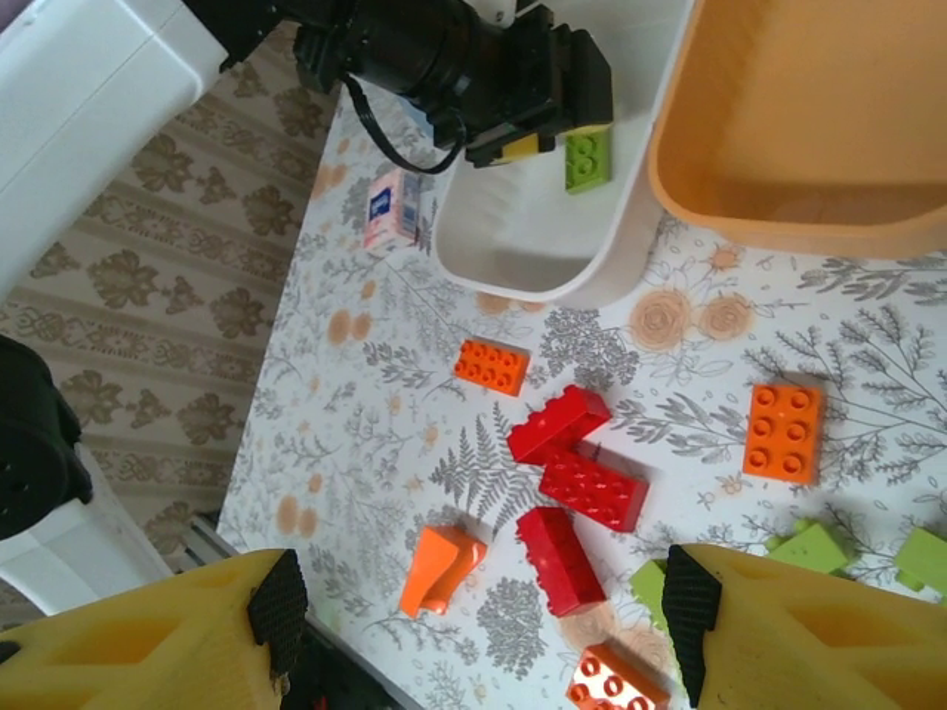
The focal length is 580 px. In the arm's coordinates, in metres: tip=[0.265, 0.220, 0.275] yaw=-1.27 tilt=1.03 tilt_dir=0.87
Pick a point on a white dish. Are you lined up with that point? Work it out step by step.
White dish: pixel (526, 244)
Going straight down, the gripper lands at: (840, 567)
Offset right in the picture: about -0.168 m
Offset up in the picture: about 0.245 m
Picture right, in the arm's axes = (cos(yaw), sin(yaw)) = (cos(-1.27), sin(-1.27)) = (0.296, -0.955)
Picture up, in the arm's axes = (-sin(yaw), cos(yaw)) = (0.955, 0.296)
Move = offset right * picture right + offset up * picture up = -0.168 * (0.296, -0.955) + 0.245 * (0.955, 0.296) = (0.184, 0.233) m
Goal = tip + move = (0.265, 0.220) + (0.184, 0.233) = (0.449, 0.453) m
Length of the move = sqrt(0.184^2 + 0.233^2) = 0.297 m
Lined up (within 0.02 m)? 0.297 >= 0.02, so no
